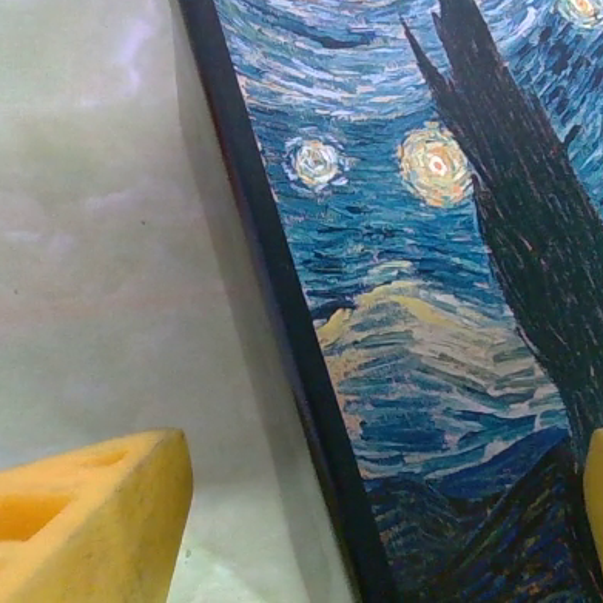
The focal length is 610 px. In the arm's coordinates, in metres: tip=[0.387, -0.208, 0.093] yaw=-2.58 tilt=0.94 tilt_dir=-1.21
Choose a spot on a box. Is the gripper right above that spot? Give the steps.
Box: at (534, 171)
Going straight down, the gripper lands at: (386, 421)
Gap right in the picture ≈ 0.024 m
Gap up in the picture ≈ 0.043 m
Picture right, in the arm's axes = (cos(yaw), sin(yaw)) = (cos(-2.58), sin(-2.58)) = (-0.846, -0.533)
Picture up, in the arm's axes = (-sin(yaw), cos(yaw)) = (0.533, -0.846)
Move = gap right * picture right + gap up * picture up = 0.024 * (-0.846, -0.533) + 0.043 * (0.533, -0.846) = (0.003, -0.049) m
New position = tip + move = (0.387, -0.208) + (0.003, -0.049) = (0.390, -0.257) m
Distance to move = sqrt(0.003^2 + (-0.049)^2) = 0.049 m
Lined up (within 0.02 m)? 0.049 >= 0.02, so no
